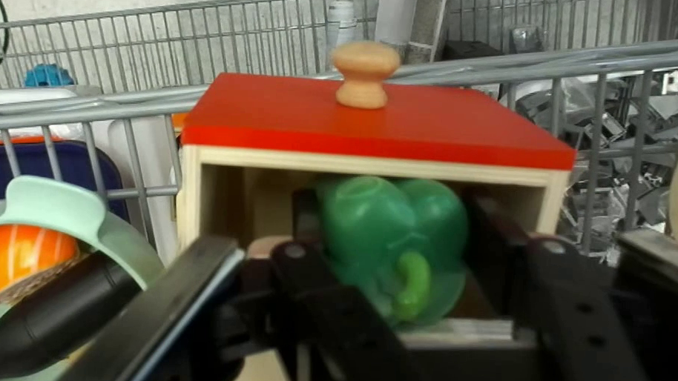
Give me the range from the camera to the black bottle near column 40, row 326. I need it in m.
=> 0.227
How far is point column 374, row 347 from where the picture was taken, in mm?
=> 88
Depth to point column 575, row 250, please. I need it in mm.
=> 132
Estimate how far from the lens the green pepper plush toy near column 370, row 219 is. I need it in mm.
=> 143
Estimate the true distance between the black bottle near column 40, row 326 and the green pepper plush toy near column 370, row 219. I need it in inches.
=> 6.6
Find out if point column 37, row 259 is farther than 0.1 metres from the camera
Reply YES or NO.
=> YES
